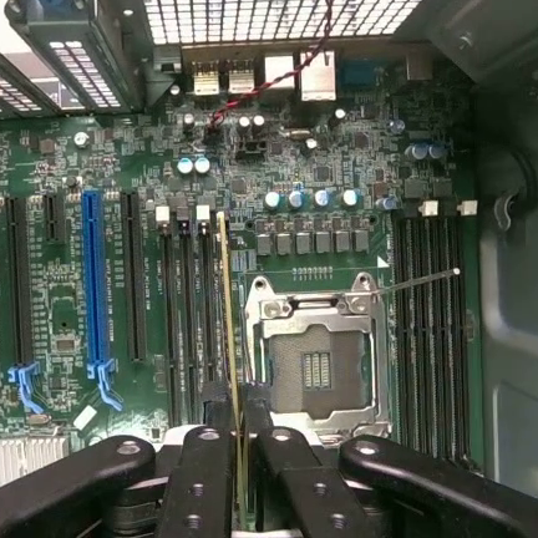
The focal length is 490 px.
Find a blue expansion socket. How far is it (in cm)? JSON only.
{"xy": [101, 364], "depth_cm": 25.7}
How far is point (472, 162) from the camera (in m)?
0.268
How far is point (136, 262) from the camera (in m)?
0.263
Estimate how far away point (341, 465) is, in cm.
10.0
